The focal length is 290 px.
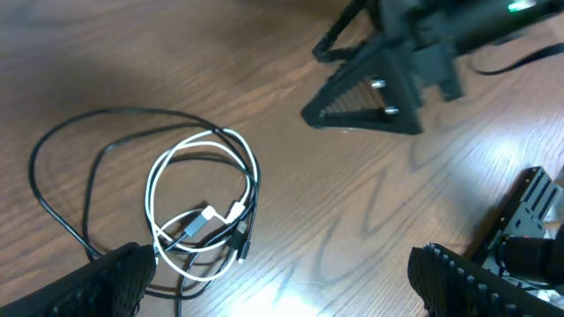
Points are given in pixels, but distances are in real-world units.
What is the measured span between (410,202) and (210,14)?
16.15 inches

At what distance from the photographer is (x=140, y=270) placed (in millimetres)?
94

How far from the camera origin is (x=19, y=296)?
0.912ft

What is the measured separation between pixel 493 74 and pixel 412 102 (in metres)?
0.554

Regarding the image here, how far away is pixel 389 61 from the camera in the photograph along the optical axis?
154 millimetres

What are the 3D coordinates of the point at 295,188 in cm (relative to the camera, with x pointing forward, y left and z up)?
(39.1, -1.6, -4.1)

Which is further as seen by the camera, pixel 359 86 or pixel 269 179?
pixel 269 179

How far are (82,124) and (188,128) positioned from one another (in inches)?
4.55

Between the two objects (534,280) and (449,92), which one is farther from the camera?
(534,280)

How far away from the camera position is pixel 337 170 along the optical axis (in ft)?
1.369

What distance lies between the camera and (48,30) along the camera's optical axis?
13.13 inches

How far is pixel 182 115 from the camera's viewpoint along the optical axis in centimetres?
36.3

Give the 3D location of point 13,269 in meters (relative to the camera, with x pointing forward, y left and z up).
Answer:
(0.281, 0.267, -0.109)

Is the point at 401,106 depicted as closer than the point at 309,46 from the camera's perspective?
Yes

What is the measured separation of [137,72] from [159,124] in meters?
0.072

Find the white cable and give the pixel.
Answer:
[200,143]

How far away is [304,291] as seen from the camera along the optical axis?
1.204 feet

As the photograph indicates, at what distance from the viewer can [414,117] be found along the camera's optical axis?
17.3 centimetres
